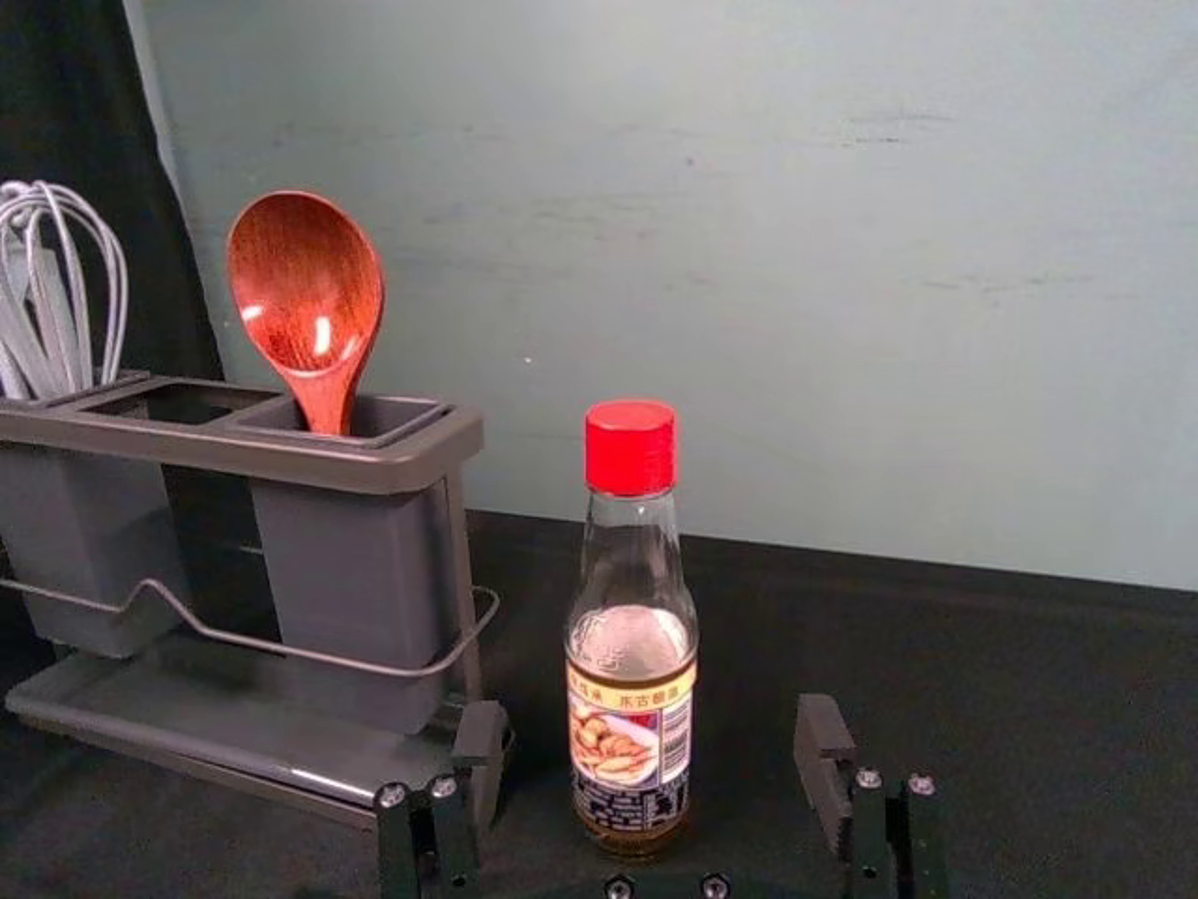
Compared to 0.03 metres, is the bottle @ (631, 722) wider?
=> yes
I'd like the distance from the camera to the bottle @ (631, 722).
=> Roughly 248 millimetres.
